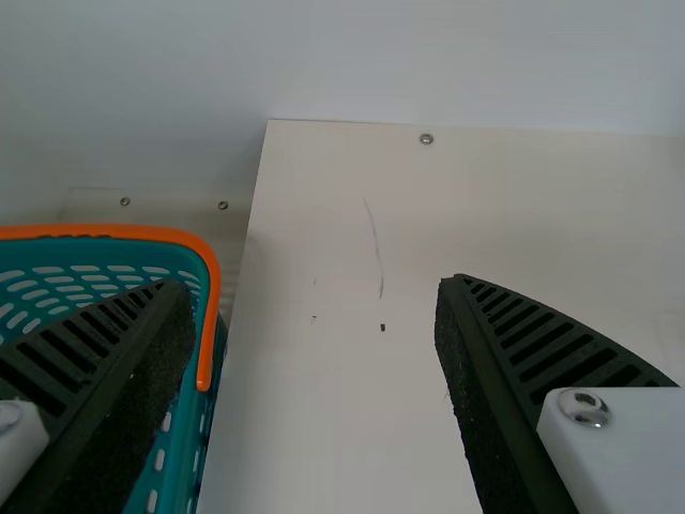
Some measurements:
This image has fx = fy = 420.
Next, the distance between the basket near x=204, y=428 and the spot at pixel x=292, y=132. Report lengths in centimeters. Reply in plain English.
Close to 29.4 centimetres.

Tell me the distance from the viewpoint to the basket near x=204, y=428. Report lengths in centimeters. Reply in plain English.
It's 30.8 centimetres away.

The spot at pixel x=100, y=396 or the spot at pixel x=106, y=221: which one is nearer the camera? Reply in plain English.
The spot at pixel x=100, y=396, I think.

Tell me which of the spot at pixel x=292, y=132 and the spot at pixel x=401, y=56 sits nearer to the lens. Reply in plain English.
The spot at pixel x=401, y=56 is closer.

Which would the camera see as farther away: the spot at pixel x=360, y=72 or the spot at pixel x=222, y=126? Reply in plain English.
The spot at pixel x=222, y=126 is the more distant one.

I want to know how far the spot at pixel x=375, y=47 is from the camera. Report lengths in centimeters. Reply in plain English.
Roughly 36.8 centimetres.

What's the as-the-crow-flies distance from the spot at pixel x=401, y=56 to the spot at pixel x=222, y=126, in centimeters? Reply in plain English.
Close to 21.0 centimetres.

